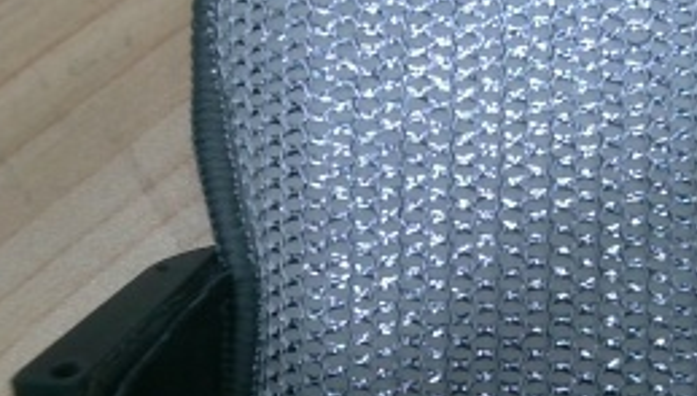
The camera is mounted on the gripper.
<question>Along the viewing direction, how far away is the spot seen at (509, 238)? Report lengths in mm. Use a full sentence.</question>
<answer>Looking through the camera, the spot seen at (509, 238) is about 75 mm away.</answer>
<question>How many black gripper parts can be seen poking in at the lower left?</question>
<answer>One</answer>
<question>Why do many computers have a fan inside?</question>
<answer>The fan moves air over hot parts to keep them from overheating.</answer>
<question>Find the real distance, not the image one, between the spot seen at (509, 238) and the point at (9, 316). Report lengths in mm. Use a full sentence.</question>
<answer>The distance of the spot seen at (509, 238) from the point at (9, 316) is about 89 mm.</answer>
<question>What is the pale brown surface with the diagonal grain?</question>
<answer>A wooden surface</answer>
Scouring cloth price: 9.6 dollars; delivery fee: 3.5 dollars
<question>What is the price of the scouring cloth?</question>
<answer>9.6 dollars</answer>
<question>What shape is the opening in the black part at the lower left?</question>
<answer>Round</answer>
